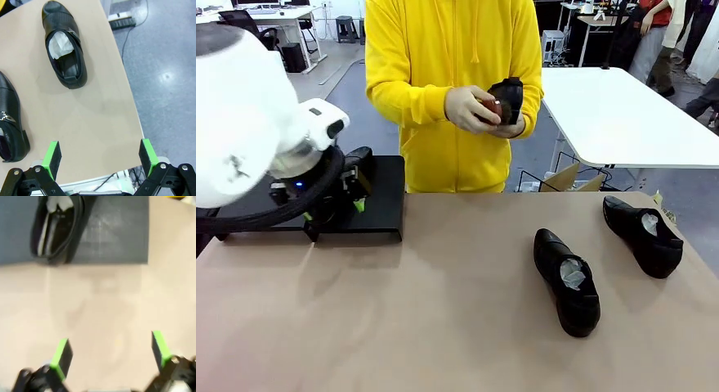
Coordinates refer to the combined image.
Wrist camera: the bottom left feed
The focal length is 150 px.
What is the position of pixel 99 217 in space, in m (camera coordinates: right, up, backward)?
(0.002, 0.149, -0.265)

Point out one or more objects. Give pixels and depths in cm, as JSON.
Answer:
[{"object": "stand", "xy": [112, 236], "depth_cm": 27.4}]

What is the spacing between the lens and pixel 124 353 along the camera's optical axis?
14.09 inches

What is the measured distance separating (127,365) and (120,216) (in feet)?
1.177

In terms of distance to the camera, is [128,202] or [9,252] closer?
[128,202]

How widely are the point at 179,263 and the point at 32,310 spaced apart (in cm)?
40.1

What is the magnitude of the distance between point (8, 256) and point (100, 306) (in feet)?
0.803

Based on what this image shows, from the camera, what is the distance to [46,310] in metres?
0.351

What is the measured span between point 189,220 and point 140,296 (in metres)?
0.282

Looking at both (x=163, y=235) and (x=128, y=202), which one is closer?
(x=128, y=202)

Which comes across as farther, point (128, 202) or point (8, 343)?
point (8, 343)

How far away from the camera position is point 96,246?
0.278 m

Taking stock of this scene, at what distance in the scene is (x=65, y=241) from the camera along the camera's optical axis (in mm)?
204

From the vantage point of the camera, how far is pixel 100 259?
0.284 m

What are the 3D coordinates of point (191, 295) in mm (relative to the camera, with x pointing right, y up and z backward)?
(257, -4, -352)

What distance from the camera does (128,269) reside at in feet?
1.141

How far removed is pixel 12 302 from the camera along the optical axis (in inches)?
13.73

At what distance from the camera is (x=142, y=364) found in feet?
1.182
